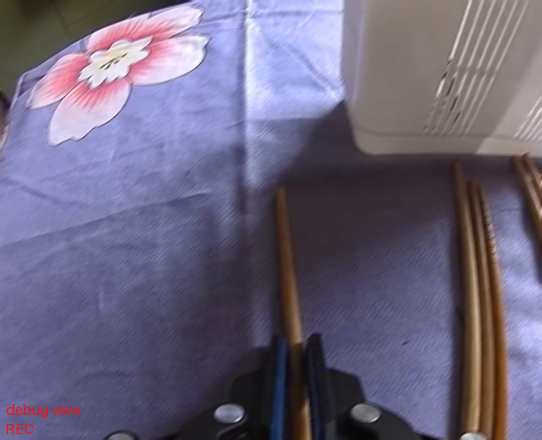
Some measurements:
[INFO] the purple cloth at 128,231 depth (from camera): 0.158 metres
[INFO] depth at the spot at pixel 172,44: 0.238 metres
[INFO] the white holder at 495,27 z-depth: 0.091 metres
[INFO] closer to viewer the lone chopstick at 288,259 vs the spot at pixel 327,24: the lone chopstick at 288,259
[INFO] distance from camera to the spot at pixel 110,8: 1.254 metres
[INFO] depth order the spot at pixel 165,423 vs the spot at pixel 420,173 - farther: the spot at pixel 420,173
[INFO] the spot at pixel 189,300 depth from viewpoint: 0.139 metres
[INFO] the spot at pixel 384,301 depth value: 0.131 metres
